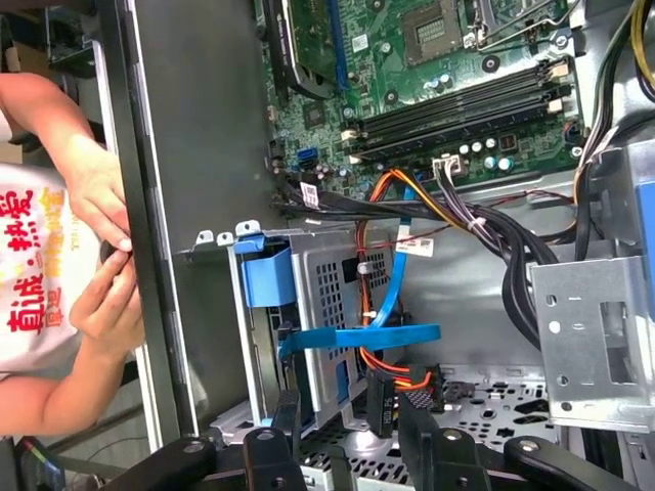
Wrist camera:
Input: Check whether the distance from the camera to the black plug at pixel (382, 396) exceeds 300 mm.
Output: no
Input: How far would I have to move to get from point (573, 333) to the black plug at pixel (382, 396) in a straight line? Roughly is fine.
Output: 75 mm
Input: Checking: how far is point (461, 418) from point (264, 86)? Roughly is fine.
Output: 323 mm
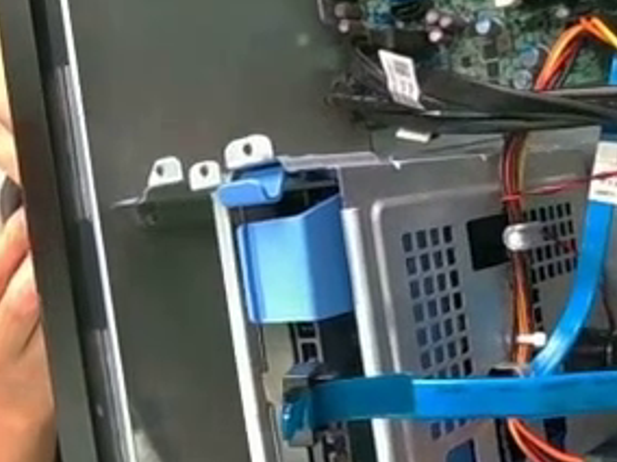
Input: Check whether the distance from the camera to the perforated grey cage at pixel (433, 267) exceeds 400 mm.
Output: no
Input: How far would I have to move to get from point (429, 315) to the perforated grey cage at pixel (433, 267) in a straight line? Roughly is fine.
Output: 13 mm
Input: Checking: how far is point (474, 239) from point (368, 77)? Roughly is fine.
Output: 72 mm
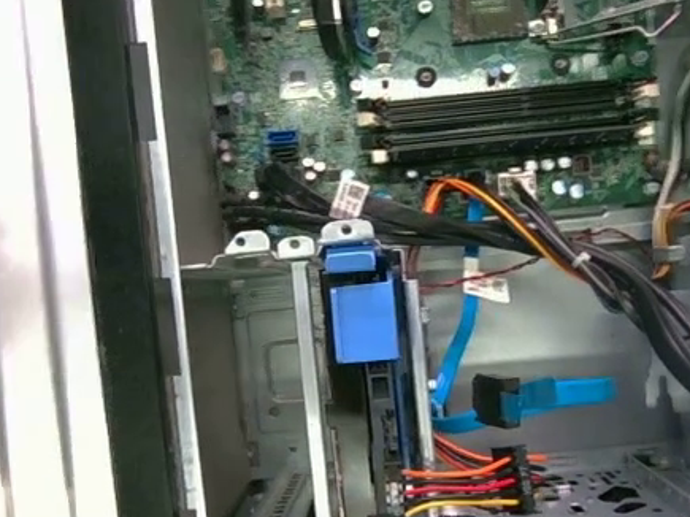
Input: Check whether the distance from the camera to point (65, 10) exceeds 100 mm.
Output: yes
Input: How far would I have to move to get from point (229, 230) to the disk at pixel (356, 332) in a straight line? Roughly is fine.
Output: 161 mm
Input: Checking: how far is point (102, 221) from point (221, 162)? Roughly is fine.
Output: 157 mm
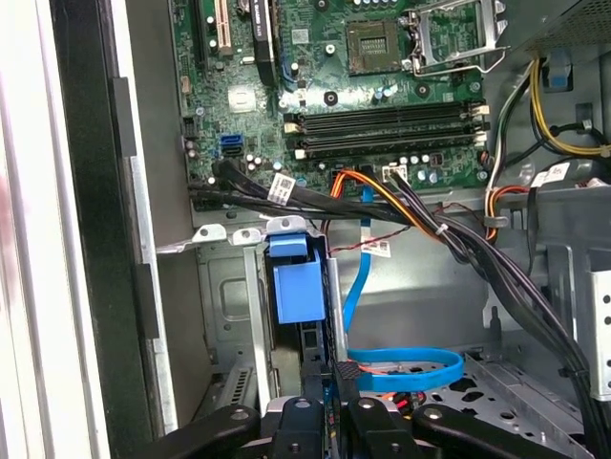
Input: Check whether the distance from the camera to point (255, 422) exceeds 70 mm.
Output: yes
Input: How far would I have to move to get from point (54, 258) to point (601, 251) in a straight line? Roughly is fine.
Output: 266 mm
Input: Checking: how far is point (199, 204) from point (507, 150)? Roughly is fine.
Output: 259 mm
